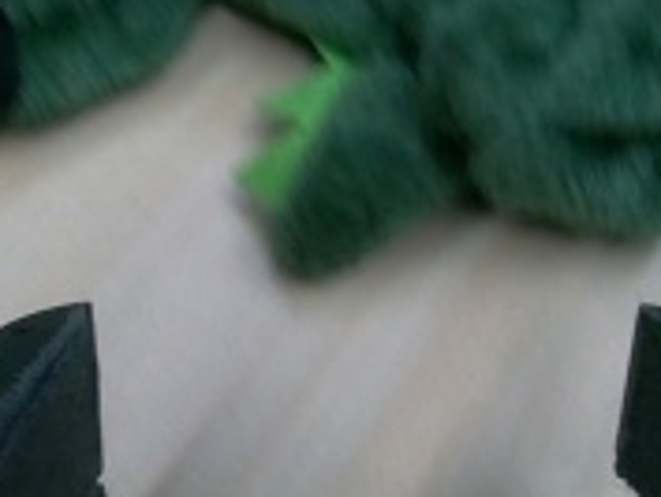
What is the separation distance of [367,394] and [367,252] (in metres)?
0.025

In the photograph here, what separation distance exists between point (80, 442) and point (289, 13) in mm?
104

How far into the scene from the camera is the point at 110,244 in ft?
0.458

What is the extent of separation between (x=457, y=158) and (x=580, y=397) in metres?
0.043

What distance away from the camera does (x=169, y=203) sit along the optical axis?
0.145m

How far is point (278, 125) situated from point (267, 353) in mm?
48

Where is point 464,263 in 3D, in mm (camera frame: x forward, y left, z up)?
(143, -23, -3)

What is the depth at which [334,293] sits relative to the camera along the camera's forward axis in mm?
137

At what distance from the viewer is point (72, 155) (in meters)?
0.150

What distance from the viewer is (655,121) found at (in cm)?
12.7

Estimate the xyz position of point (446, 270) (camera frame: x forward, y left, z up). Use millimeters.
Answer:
(141, -20, -4)

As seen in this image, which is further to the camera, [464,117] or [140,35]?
[140,35]

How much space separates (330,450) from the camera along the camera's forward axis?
0.122 meters

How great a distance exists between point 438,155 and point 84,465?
0.078m

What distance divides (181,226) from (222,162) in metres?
0.016

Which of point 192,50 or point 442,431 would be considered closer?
point 442,431

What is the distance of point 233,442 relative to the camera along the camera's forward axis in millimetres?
121

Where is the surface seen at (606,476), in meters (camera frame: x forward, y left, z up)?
(0.123, -0.042, -0.035)

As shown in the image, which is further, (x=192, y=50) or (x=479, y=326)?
(x=192, y=50)

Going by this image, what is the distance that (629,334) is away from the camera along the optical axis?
0.137 m

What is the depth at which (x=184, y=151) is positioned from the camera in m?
0.152
